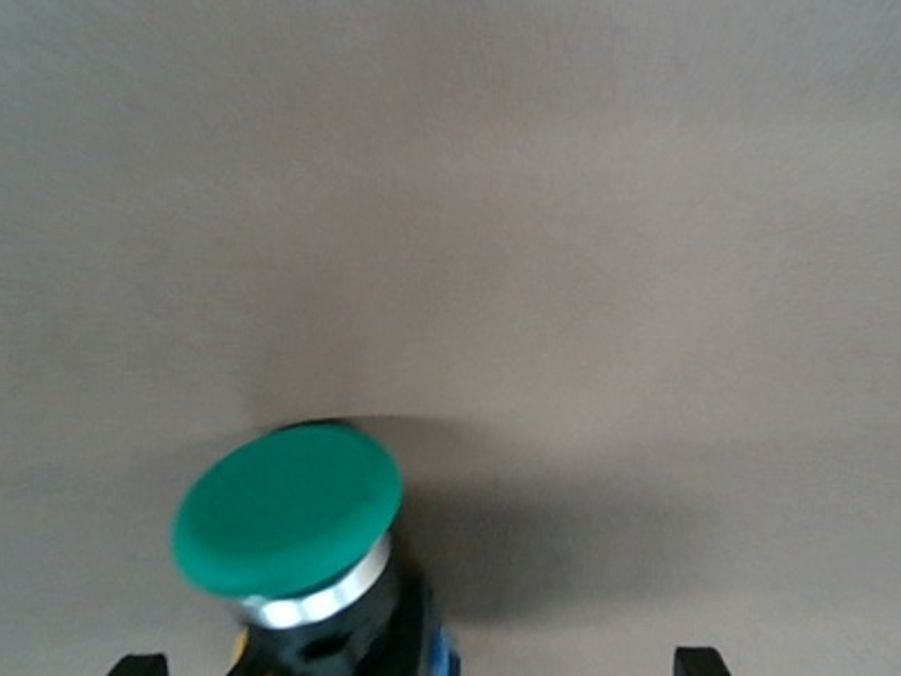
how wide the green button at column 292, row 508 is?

roughly 1.5 in

